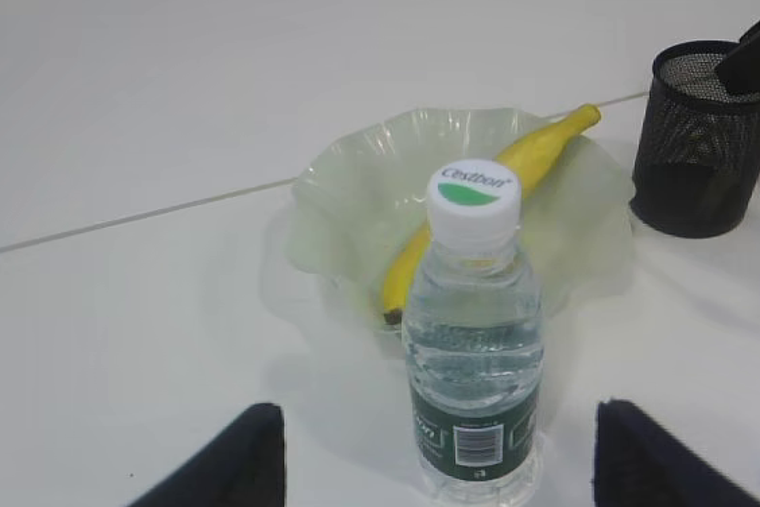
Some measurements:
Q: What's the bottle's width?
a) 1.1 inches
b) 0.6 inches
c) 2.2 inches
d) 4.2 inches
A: c
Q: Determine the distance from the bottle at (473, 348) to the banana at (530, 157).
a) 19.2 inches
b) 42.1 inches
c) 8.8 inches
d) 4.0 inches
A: c
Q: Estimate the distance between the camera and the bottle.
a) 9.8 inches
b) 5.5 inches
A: a
